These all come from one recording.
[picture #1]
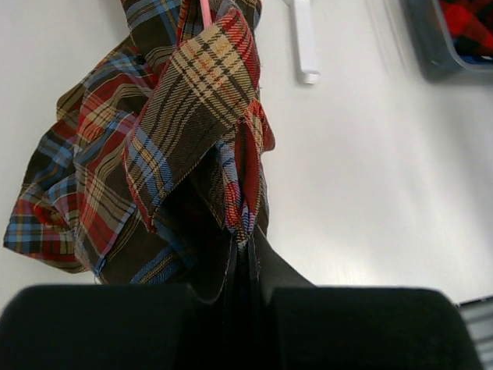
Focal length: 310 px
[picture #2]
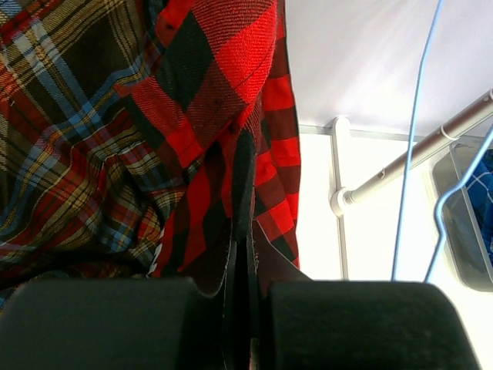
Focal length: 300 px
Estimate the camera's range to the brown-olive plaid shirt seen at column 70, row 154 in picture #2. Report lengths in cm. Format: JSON {"value_cm": 22.4}
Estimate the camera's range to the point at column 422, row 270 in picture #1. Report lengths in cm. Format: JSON {"value_cm": 45.5}
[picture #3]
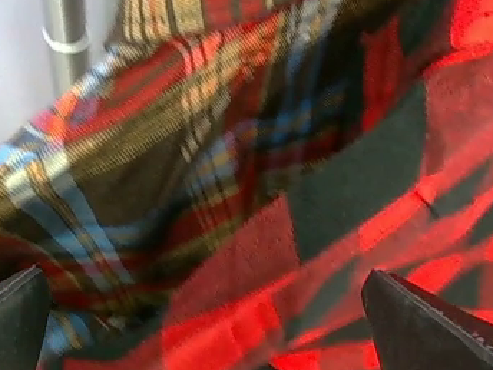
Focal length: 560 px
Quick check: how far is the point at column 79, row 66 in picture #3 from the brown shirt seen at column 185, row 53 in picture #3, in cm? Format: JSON {"value_cm": 14.6}
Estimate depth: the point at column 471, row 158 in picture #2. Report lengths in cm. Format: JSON {"value_cm": 57.7}
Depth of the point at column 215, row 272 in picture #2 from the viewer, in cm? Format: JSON {"value_cm": 8.2}
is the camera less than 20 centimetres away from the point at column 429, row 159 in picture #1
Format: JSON {"value": false}
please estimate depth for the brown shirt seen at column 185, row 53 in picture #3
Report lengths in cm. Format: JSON {"value_cm": 18.2}
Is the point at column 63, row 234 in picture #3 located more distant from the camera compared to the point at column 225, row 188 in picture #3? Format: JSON {"value": false}
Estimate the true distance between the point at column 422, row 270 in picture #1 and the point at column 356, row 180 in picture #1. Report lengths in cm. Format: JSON {"value_cm": 17.0}
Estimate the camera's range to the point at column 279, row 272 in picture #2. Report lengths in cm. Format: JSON {"value_cm": 8.2}
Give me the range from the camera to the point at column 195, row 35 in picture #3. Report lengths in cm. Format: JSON {"value_cm": 17.6}
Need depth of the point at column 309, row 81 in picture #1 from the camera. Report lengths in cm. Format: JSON {"value_cm": 48.3}
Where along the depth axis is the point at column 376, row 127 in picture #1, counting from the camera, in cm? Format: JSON {"value_cm": 49.7}
